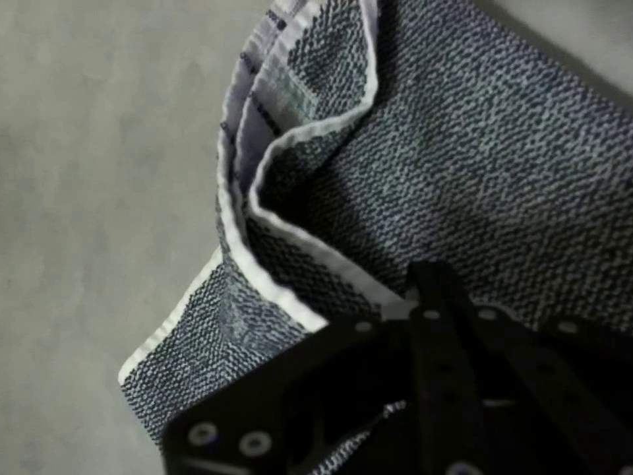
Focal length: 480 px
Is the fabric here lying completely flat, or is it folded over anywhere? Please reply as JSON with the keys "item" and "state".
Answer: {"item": "cloth", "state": "partly folded over"}
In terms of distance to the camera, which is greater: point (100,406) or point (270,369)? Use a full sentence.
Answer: Between point (100,406) and point (270,369), the object deeper in the scene is point (100,406).
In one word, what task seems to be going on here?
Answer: Folding
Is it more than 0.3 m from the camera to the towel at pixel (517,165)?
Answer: no
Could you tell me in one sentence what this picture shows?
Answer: A black robotic gripper is over a dark grey, textured cloth with white edges that lies partly folded on a plain pale surface.
